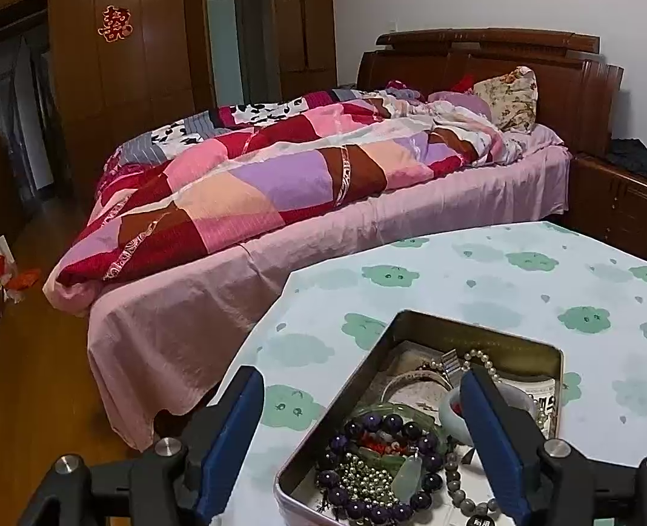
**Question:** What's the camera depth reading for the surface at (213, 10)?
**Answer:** 3.14 m, roughly.

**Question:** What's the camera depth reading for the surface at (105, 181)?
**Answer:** 1.41 m, roughly.

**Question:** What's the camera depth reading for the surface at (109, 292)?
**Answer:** 0.75 m, roughly.

